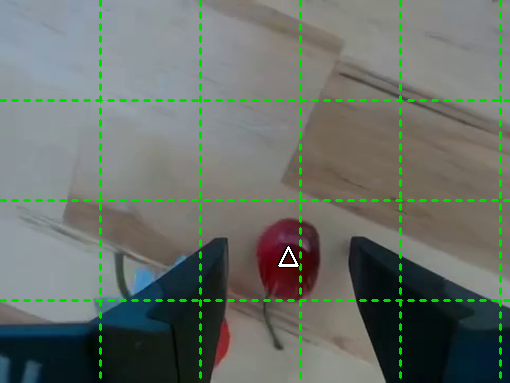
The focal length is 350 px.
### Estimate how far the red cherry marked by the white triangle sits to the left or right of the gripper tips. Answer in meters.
Left by 0.002 metres.

